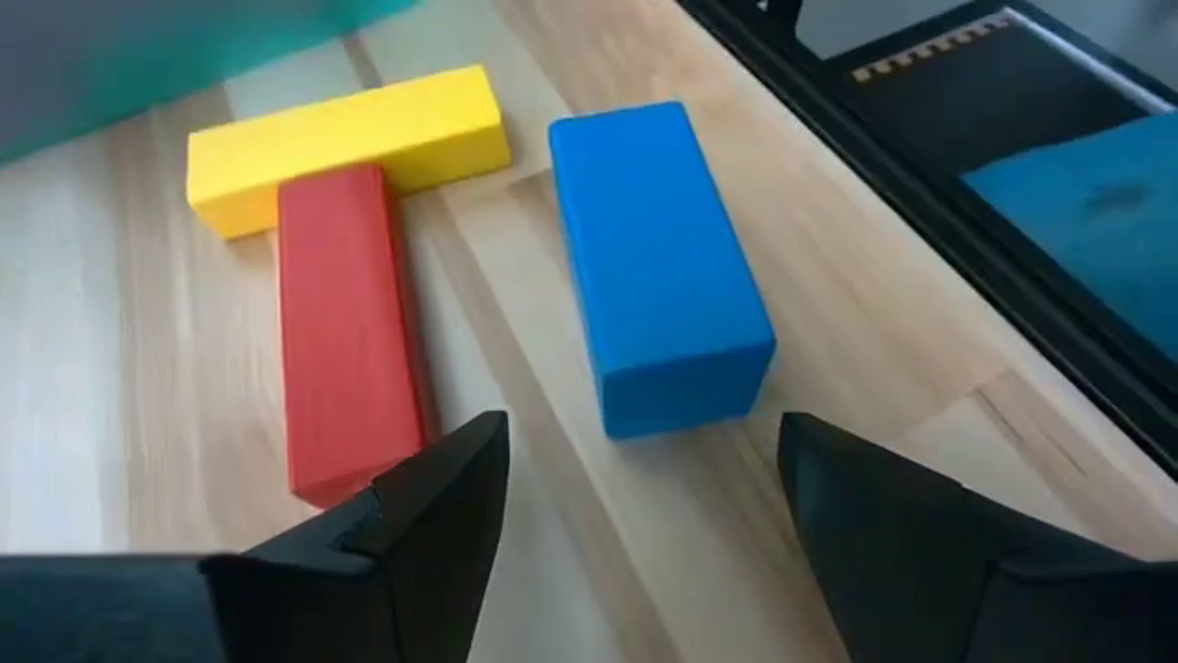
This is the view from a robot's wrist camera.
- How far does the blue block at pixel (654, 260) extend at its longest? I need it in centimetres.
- 6.5 centimetres
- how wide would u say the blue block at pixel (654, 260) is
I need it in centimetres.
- 2.9 centimetres
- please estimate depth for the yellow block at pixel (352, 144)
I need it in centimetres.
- 14.1 centimetres
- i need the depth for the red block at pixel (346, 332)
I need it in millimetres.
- 116 millimetres
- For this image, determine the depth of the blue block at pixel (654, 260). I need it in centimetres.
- 10.2 centimetres
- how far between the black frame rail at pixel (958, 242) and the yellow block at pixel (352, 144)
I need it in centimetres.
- 14.6 centimetres
